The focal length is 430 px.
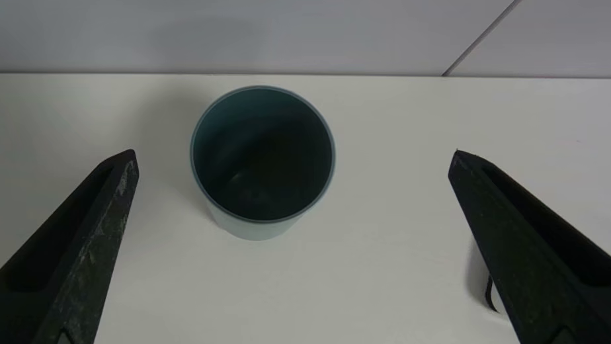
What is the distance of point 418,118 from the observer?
13.70 inches

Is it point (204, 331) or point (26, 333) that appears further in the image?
point (204, 331)

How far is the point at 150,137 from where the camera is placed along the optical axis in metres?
0.311

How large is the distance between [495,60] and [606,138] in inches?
4.52

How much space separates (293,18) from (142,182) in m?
0.156

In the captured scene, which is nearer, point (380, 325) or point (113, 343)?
point (113, 343)

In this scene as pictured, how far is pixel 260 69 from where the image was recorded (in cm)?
33.1

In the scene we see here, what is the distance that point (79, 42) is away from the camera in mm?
279

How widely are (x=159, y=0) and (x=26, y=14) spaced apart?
8.7cm

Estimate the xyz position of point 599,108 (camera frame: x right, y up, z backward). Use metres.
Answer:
(0.238, 0.052, -0.375)

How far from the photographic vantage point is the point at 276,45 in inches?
11.81

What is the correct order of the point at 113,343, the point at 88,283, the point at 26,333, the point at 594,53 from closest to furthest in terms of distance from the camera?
1. the point at 26,333
2. the point at 88,283
3. the point at 113,343
4. the point at 594,53

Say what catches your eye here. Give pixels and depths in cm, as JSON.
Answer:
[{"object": "cup", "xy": [262, 162], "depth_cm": 31.8}]

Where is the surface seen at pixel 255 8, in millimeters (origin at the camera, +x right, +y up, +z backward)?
(-31, 99, -254)

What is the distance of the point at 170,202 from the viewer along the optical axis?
0.301m

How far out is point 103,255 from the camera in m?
0.090

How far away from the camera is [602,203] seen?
35.2cm

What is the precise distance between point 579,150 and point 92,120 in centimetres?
38.1
